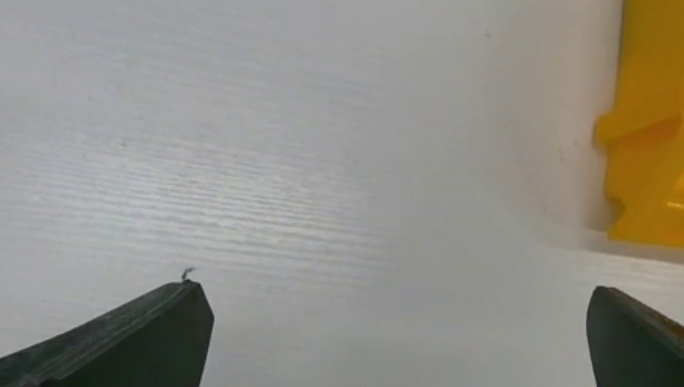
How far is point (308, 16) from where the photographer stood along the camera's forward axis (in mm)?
308

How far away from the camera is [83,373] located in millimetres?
99

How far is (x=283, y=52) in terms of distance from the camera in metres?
0.303

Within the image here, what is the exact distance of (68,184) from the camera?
0.280 m

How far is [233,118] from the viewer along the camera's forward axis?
295mm

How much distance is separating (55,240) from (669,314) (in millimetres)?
283

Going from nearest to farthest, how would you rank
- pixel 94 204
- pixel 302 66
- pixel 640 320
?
1. pixel 640 320
2. pixel 94 204
3. pixel 302 66

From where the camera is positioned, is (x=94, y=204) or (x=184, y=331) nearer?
(x=184, y=331)

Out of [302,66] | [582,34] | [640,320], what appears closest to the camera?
[640,320]

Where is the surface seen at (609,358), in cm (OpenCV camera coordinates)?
(5.3, 3.3, 12.5)

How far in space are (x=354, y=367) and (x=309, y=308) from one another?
32 mm

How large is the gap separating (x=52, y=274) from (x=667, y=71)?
0.877ft

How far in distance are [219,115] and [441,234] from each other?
0.111 m

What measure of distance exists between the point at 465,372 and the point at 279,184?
4.68 inches

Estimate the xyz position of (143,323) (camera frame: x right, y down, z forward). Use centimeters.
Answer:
(-3.4, 2.3, 11.9)

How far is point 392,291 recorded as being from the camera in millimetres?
295

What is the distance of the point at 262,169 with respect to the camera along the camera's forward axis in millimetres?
294

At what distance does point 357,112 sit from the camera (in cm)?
30.5

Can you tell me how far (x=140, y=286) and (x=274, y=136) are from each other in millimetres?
84

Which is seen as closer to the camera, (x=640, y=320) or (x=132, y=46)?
(x=640, y=320)

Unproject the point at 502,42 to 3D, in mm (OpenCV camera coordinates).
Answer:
(79, -74, 322)

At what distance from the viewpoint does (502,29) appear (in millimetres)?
323

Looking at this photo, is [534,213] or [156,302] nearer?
[156,302]
